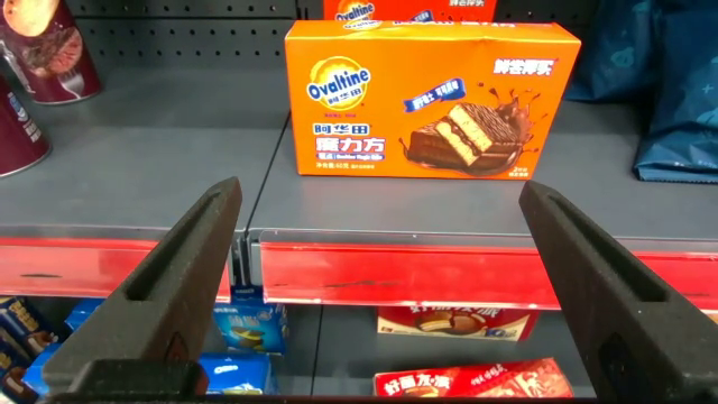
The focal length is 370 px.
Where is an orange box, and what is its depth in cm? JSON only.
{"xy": [433, 95], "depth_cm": 23.7}
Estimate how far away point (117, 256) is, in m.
0.241
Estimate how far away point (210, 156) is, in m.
0.306
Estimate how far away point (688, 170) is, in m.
0.269
